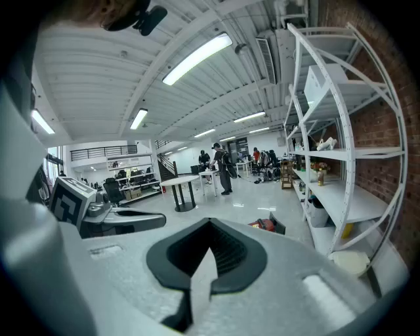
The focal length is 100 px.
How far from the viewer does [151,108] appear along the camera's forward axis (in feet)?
7.642

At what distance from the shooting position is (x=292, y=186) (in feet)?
7.704

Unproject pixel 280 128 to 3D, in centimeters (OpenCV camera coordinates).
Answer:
(386.5, -228.5, 461.2)

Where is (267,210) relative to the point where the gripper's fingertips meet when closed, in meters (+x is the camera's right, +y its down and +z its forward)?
(1.093, 0.729, 1.571)

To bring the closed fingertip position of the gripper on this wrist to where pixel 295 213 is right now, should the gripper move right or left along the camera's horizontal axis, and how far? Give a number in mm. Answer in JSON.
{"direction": "right", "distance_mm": 1452}

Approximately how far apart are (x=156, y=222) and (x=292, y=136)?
9.990 feet

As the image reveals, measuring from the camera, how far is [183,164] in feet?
17.758

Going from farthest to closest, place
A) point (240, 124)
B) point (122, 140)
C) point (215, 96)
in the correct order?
1. point (240, 124)
2. point (122, 140)
3. point (215, 96)

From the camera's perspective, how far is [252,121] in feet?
14.852

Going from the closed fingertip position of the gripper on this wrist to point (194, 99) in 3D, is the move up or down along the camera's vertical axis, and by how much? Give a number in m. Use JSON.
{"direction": "up", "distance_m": 2.042}

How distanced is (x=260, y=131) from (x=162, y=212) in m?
5.759

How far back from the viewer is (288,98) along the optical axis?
1504 mm

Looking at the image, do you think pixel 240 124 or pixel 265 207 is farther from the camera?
pixel 240 124

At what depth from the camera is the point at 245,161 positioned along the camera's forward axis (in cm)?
501.0

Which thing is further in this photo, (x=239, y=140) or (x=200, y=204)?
(x=239, y=140)

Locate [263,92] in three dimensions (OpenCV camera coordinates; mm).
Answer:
(1588, -2328, 2337)

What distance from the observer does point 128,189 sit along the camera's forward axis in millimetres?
3182

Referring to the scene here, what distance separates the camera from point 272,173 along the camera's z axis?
11.912ft

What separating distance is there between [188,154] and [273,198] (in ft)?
14.688

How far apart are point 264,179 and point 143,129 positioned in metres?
5.204

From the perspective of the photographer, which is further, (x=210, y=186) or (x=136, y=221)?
(x=210, y=186)

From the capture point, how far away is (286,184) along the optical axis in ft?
7.901

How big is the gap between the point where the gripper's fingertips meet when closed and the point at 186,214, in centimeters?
227.2

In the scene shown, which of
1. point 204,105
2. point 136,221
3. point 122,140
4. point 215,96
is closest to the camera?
point 136,221

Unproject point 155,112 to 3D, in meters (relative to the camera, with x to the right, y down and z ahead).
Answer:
(-1.725, -1.777, 2.615)

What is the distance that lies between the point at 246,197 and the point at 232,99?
2674mm

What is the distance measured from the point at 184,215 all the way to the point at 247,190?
6.538 feet
